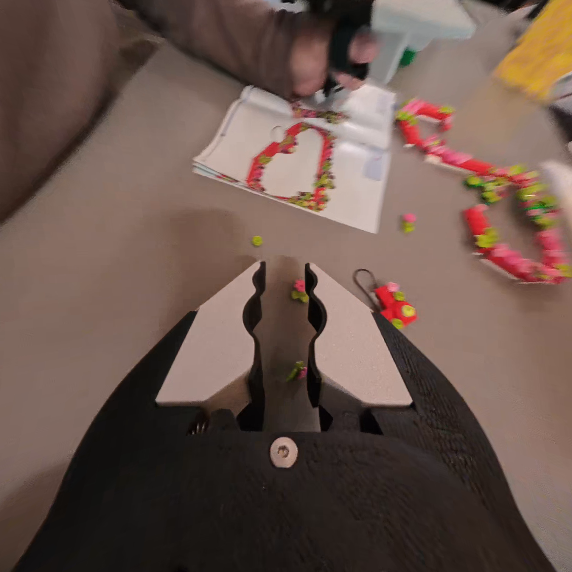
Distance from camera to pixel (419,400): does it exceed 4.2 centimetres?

yes

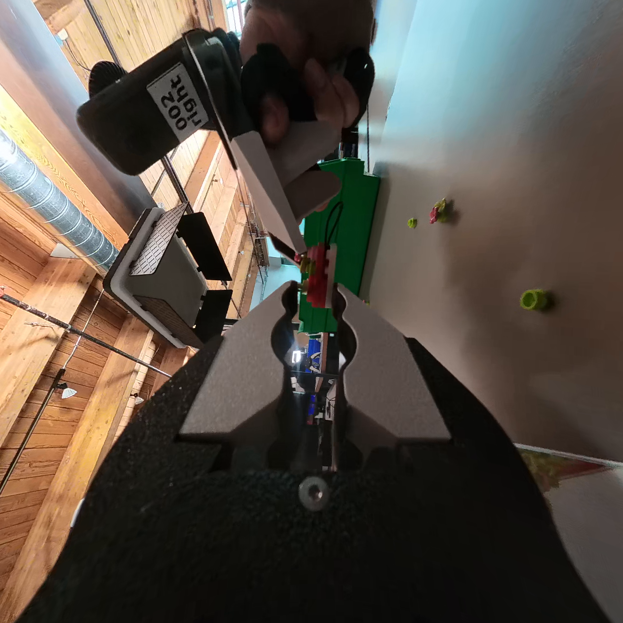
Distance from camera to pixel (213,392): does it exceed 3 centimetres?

yes

